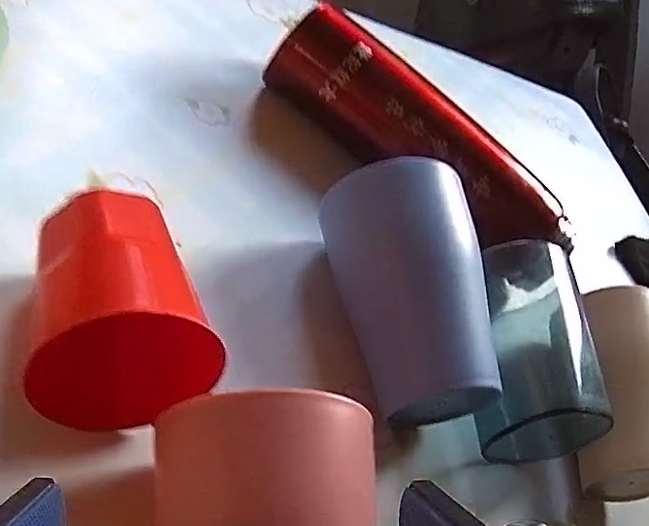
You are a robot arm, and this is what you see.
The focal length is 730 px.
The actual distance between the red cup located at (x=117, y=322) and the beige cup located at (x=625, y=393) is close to 26 cm.
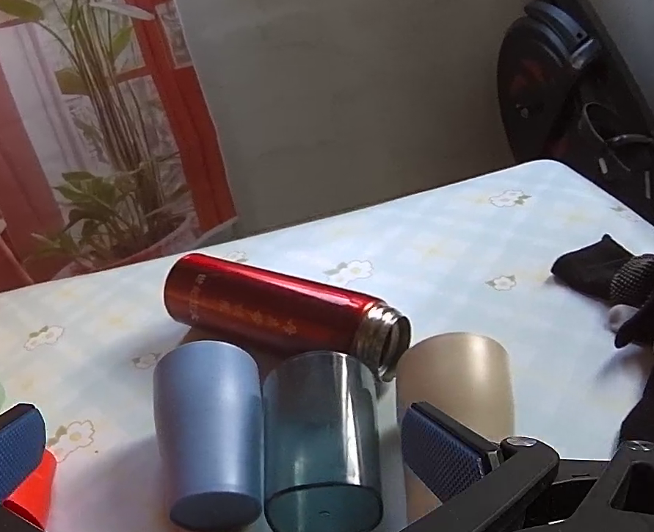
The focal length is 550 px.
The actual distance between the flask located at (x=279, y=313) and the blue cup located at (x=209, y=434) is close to 11 cm.
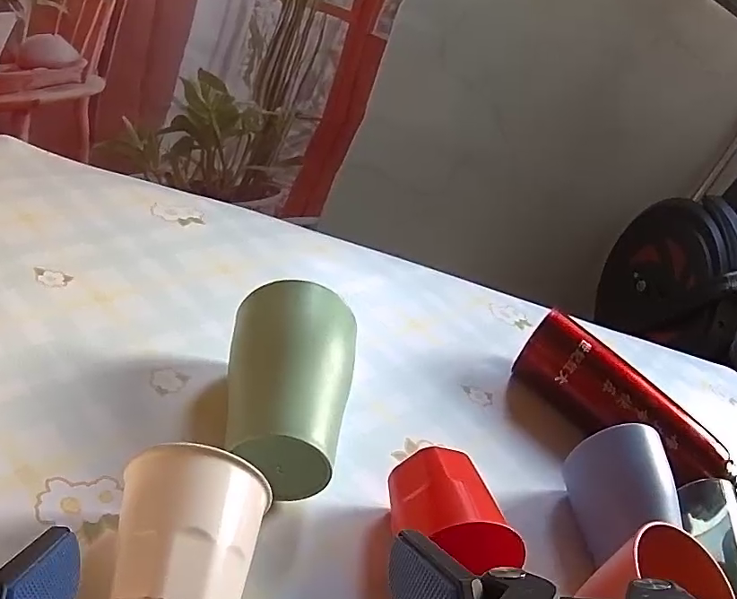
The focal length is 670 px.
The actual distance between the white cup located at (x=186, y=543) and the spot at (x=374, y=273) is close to 36 cm.
